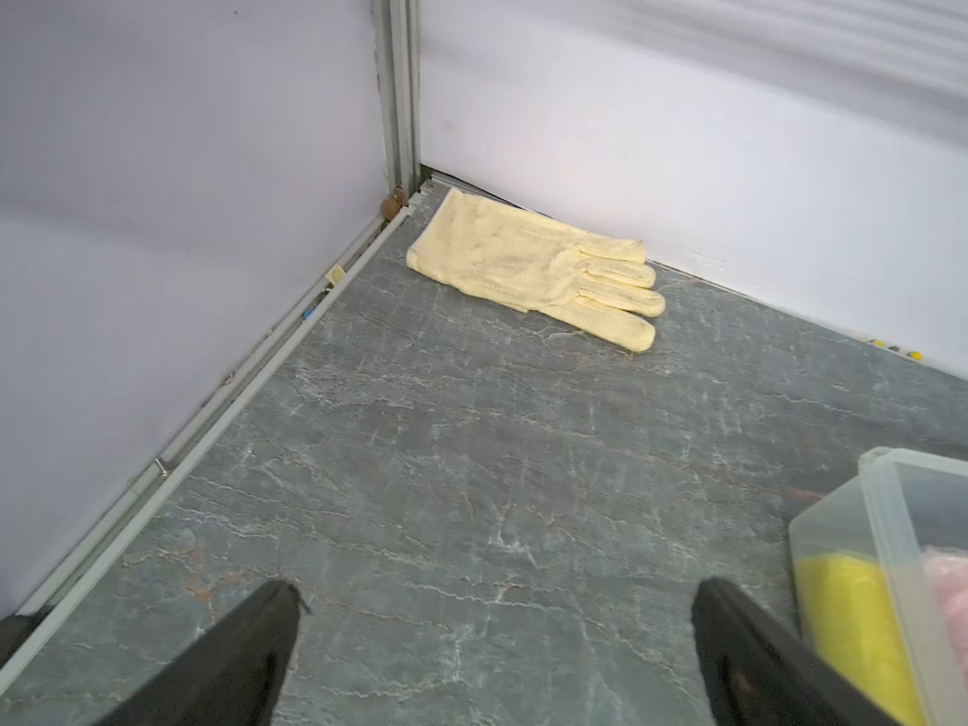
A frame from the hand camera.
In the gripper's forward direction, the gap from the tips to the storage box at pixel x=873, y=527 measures 9.9 cm.
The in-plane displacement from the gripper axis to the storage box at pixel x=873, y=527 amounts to 20.6 cm right and 8.4 cm down.
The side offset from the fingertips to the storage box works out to 20.6 cm right.
